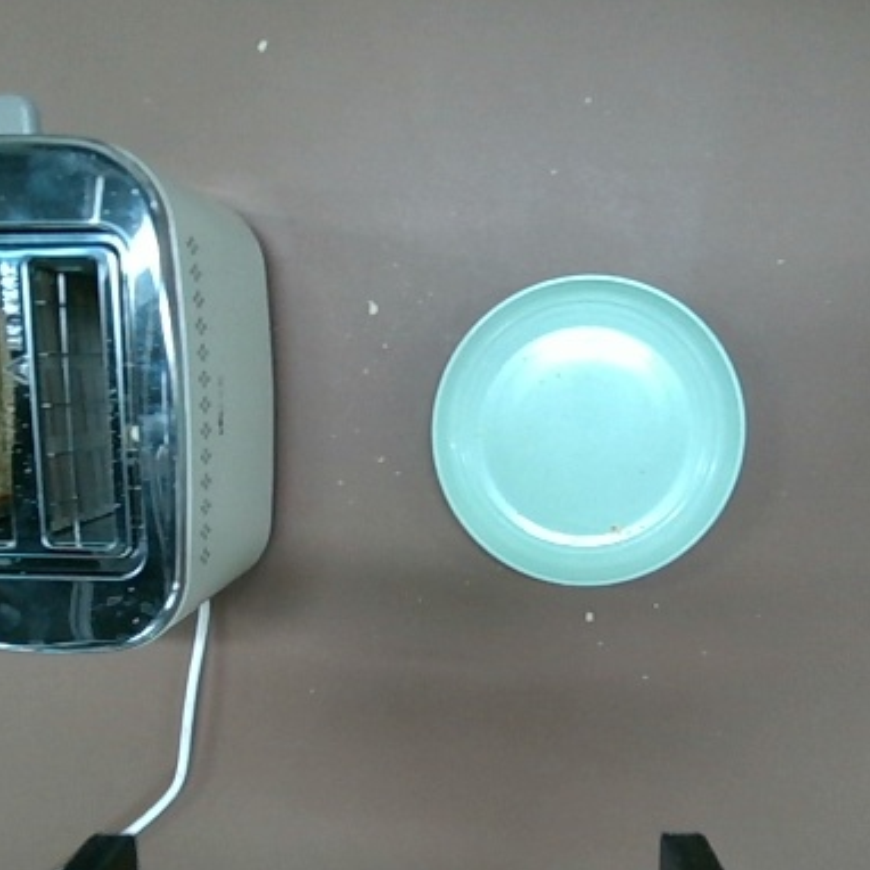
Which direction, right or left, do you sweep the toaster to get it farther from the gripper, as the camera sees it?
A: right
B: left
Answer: B: left
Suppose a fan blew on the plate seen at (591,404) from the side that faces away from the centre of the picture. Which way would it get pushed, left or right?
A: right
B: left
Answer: B: left
